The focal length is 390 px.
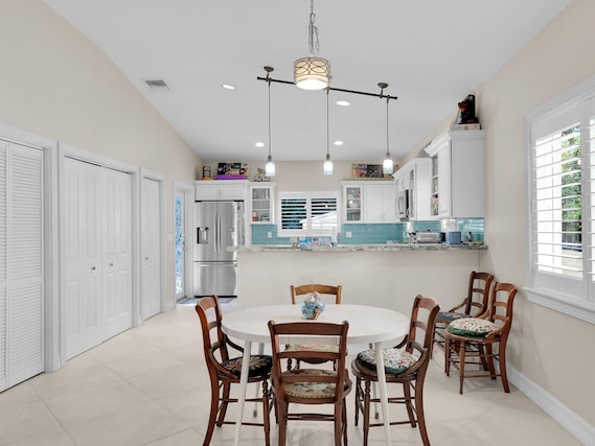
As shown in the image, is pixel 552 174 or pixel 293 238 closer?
pixel 552 174

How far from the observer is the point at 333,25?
3.31 m

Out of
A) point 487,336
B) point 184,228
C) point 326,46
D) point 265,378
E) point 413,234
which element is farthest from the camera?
point 184,228

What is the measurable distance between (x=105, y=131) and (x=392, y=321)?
3994 millimetres

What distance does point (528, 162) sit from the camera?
2987 millimetres

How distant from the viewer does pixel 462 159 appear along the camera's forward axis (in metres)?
3.82

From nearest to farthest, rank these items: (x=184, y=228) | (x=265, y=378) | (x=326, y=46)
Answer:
(x=265, y=378), (x=326, y=46), (x=184, y=228)

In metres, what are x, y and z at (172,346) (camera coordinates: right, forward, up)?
(-1.43, 4.50, -1.41)

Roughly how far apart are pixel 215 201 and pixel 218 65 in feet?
11.0

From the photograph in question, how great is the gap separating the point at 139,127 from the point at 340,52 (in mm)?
3118

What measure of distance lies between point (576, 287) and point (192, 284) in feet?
20.6

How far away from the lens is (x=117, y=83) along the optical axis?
4906 millimetres

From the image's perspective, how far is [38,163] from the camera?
3.71 meters

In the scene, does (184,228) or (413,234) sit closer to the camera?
(413,234)

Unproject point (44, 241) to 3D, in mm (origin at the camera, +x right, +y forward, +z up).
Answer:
(-2380, 3756, -177)

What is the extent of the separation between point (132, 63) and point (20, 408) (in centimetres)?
378

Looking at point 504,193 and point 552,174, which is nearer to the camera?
point 552,174

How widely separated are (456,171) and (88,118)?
13.0ft

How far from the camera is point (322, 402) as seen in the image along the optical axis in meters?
2.00

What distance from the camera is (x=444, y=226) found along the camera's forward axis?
202 inches

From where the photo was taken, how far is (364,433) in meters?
2.25

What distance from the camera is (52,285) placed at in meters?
3.77

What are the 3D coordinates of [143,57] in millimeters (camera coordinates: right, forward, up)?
(-1795, 4632, 1934)
